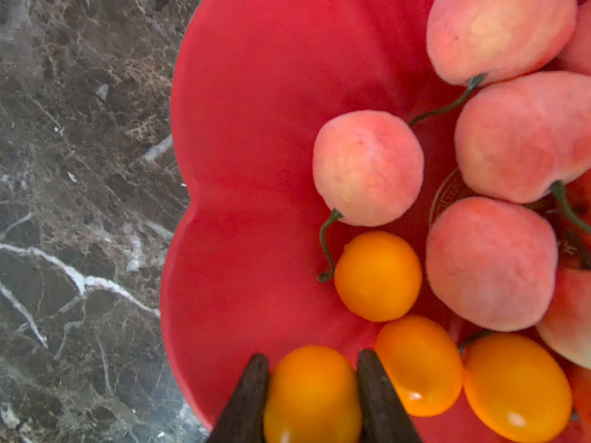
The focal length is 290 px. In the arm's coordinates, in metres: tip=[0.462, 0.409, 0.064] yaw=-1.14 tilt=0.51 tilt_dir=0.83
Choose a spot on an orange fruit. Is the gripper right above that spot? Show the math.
Orange fruit: at (313, 403)
Spot straight below the gripper: (314, 369)
Gap right in the image: about 0.003 m
Gap up in the image: about 0.000 m
Image right, in the arm's axes = (cos(yaw), sin(yaw)) = (cos(-1.14), sin(-1.14)) = (0.418, -0.909)
Image up, in the arm's axes = (-sin(yaw), cos(yaw)) = (0.909, 0.418)
Move = gap right * image right + gap up * image up = 0.003 * (0.418, -0.909) + 0.000 * (0.909, 0.418) = (0.001, -0.003) m
Goal = tip + move = (0.462, 0.409) + (0.001, -0.003) = (0.463, 0.406) m
Distance to move = sqrt(0.001^2 + (-0.003)^2) = 0.003 m
Lined up (within 0.02 m)? 0.003 < 0.02, so yes
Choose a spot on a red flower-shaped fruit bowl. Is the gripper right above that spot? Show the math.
Red flower-shaped fruit bowl: at (258, 83)
Spot straight below the gripper: (314, 369)
Gap right in the image: about -0.022 m
Gap up in the image: about 0.091 m
Image right, in the arm's axes = (cos(yaw), sin(yaw)) = (cos(-1.14), sin(-1.14)) = (0.418, -0.909)
Image up, in the arm's axes = (-sin(yaw), cos(yaw)) = (0.909, 0.418)
Move = gap right * image right + gap up * image up = -0.022 * (0.418, -0.909) + 0.091 * (0.909, 0.418) = (0.074, 0.058) m
Goal = tip + move = (0.462, 0.409) + (0.074, 0.058) = (0.536, 0.467) m
Distance to move = sqrt(0.074^2 + 0.058^2) = 0.094 m
Lined up (within 0.02 m)? 0.094 >= 0.02, so no
